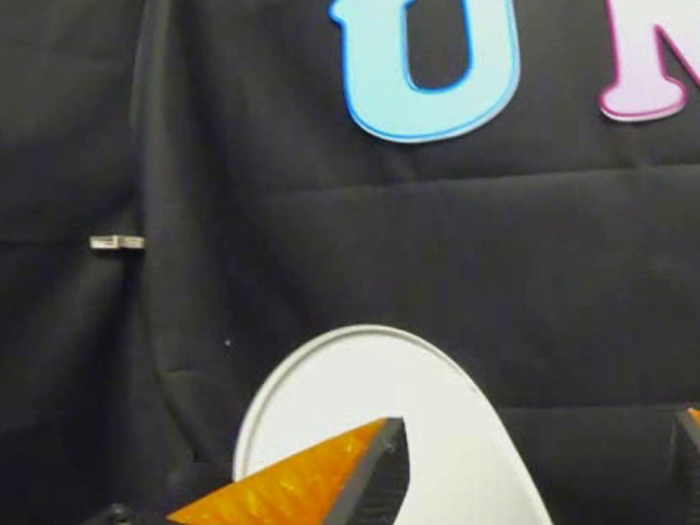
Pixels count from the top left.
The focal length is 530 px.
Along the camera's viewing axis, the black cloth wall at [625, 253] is 64 cm out.
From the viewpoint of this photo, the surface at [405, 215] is 80 cm away.
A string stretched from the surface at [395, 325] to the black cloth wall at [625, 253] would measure 38 cm.
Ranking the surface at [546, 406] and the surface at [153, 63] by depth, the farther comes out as the surface at [153, 63].
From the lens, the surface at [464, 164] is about 74 cm away.
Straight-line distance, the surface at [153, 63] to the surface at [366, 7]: 58 cm.
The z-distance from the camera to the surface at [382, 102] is 79 cm.
